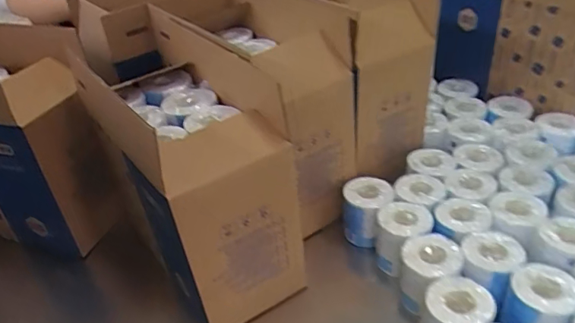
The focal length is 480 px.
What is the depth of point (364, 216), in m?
0.904
